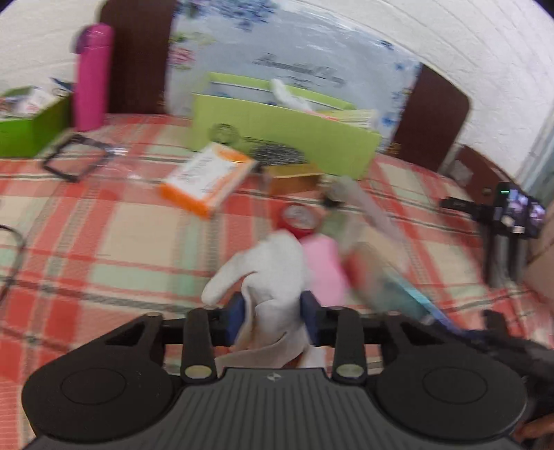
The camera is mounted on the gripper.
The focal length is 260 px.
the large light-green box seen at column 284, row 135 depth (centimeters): 33.7
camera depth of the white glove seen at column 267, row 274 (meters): 0.144
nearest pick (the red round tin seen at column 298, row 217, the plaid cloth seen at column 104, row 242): plaid cloth
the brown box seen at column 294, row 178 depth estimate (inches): 12.4
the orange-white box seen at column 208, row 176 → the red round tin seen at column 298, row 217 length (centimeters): 11.4
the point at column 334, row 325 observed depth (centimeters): 10.1
